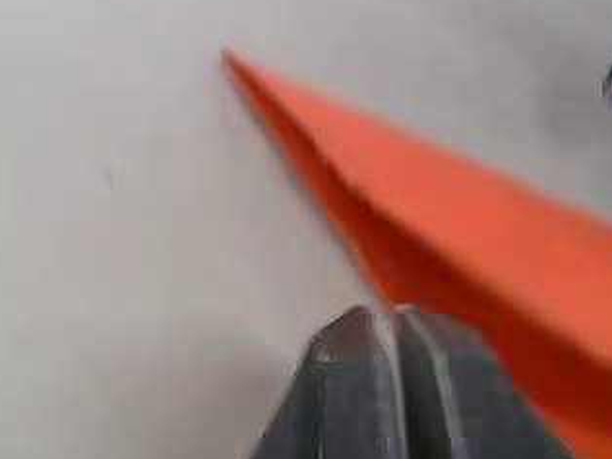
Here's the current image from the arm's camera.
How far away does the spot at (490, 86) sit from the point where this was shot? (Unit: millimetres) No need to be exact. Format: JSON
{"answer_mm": 178}

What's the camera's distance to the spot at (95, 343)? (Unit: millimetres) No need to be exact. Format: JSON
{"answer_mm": 109}

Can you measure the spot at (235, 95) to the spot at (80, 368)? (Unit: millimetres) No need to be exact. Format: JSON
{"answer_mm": 65}

